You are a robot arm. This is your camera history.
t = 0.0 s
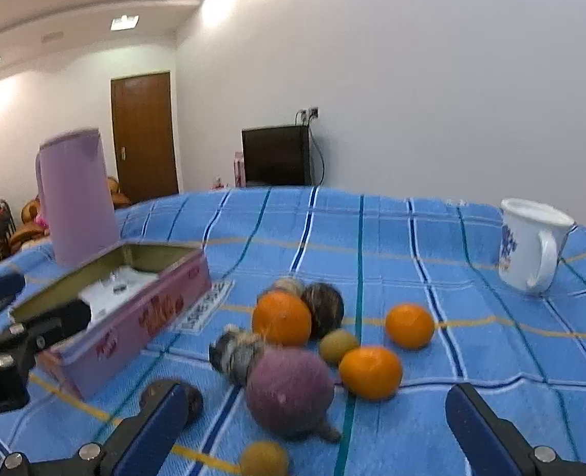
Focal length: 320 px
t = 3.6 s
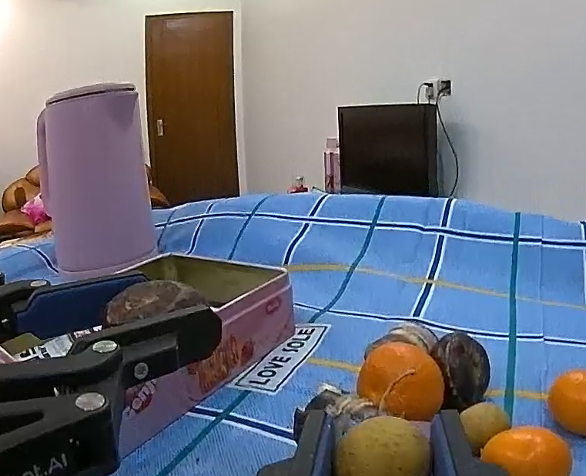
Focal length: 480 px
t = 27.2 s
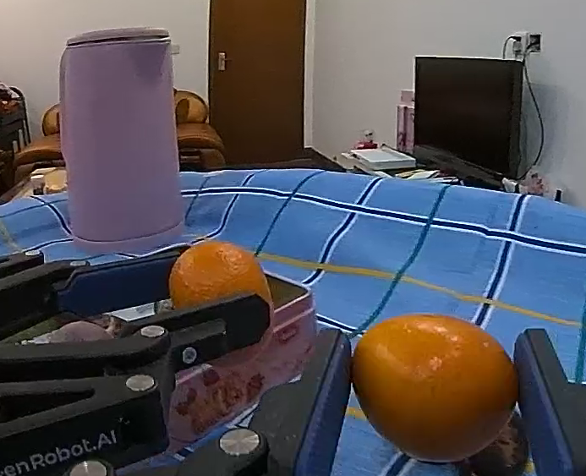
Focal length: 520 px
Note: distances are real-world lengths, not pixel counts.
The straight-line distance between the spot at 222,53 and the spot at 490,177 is 311.5 cm.
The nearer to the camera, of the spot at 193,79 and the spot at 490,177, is the spot at 490,177.
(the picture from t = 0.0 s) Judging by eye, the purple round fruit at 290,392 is 14.2 cm from the camera.
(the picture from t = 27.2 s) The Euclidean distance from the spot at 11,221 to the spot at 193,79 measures 399.0 cm.
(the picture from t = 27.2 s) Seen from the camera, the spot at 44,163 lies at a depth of 323.0 cm.
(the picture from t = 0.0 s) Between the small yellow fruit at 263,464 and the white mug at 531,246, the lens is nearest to the small yellow fruit.
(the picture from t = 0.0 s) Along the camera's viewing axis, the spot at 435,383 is 18.0 cm out.
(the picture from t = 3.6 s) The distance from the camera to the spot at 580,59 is 123.7 cm.
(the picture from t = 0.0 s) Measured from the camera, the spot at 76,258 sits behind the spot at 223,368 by 26.2 cm.
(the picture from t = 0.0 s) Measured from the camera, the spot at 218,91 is 288.1 cm away.
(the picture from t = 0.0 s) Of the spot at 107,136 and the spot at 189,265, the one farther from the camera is the spot at 107,136.
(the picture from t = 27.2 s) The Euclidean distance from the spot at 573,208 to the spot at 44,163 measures 346.7 cm.
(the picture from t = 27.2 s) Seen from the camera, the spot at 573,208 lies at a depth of 41.2 cm.
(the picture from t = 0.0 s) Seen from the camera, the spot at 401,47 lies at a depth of 128.8 cm.
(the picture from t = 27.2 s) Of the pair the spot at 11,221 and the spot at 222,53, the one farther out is the spot at 222,53.
